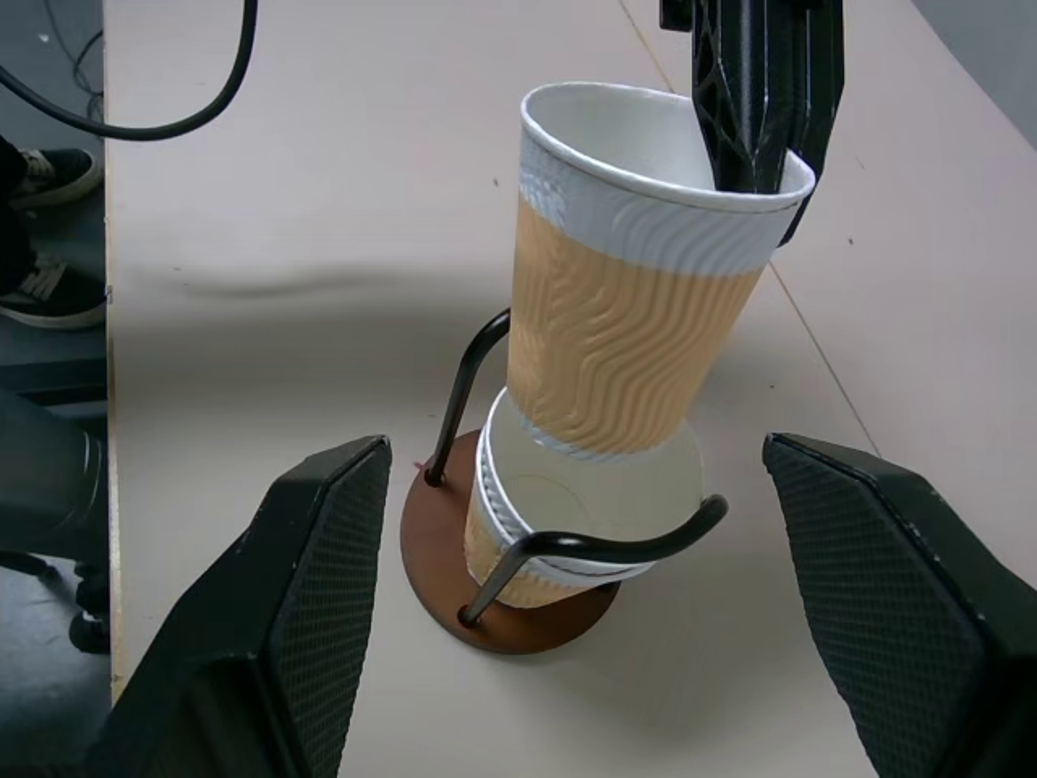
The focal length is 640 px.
The top cup at x=639, y=260 less wide than 10 centimeters? Write 1 for yes and 0 for no.
1
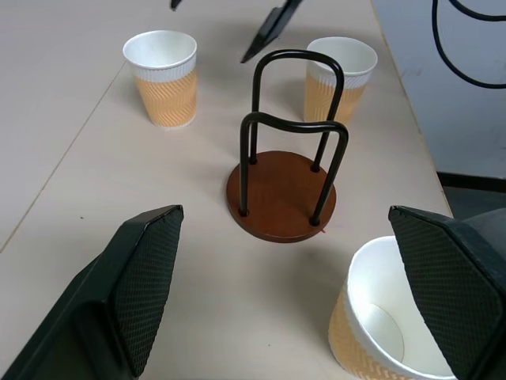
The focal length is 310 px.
The holder at x=283, y=182 less wide than 10 centimeters? Write 1 for yes and 0 for no.
1
